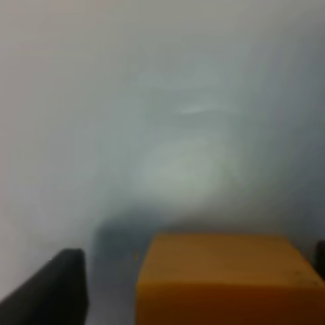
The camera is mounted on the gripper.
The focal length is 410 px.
What about the orange cube at column 229, row 280, within 0.02 metres of the jaw tips? Yes or no? no
